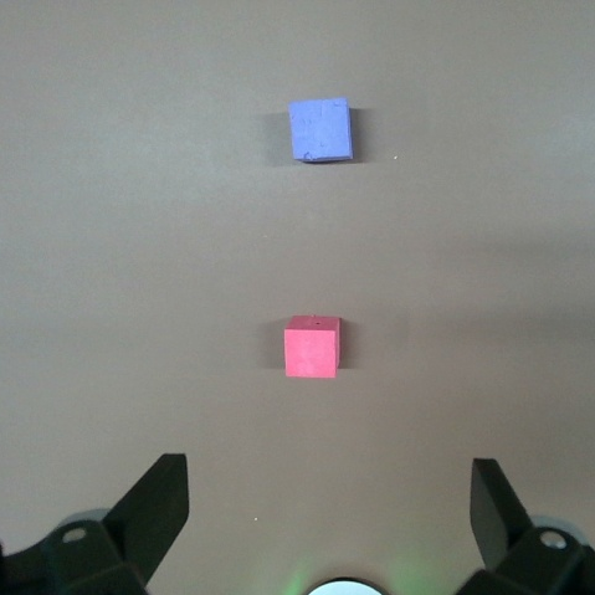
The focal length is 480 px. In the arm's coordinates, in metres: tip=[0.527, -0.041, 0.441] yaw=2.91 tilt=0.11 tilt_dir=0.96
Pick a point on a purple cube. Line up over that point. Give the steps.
Purple cube: at (319, 131)
Where the gripper would land: (366, 285)
Offset right in the image ≈ -0.043 m
Offset up in the image ≈ 0.176 m
Image right, in the arm's axes = (cos(yaw), sin(yaw)) = (cos(2.91), sin(2.91)) = (-0.973, 0.230)
Image up, in the arm's axes = (-sin(yaw), cos(yaw)) = (-0.230, -0.973)
Move = offset right × image right + offset up × image up = -0.043 × (-0.973, 0.230) + 0.176 × (-0.230, -0.973) = (0.001, -0.181) m
New position = tip + move = (0.527, -0.041) + (0.001, -0.181) = (0.528, -0.222) m
Length of the move = √(0.001² + (-0.181)²) = 0.181 m
Lined up before moving (within 0.02 m)? 0.181 ≥ 0.02, so no
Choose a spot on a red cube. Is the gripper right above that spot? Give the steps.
Red cube: at (312, 347)
Where the gripper would land: (366, 285)
Offset right in the image ≈ -0.063 m
Offset up in the image ≈ -0.063 m
Image right, in the arm's axes = (cos(yaw), sin(yaw)) = (cos(2.91), sin(2.91)) = (-0.973, 0.230)
Image up, in the arm's axes = (-sin(yaw), cos(yaw)) = (-0.230, -0.973)
Move = offset right × image right + offset up × image up = -0.063 × (-0.973, 0.230) + (-0.063) × (-0.230, -0.973) = (0.076, 0.047) m
New position = tip + move = (0.527, -0.041) + (0.076, 0.047) = (0.603, 0.006) m
Length of the move = √(0.076² + 0.047²) = 0.089 m
Lined up (within 0.02 m)? 0.089 ≥ 0.02, so no
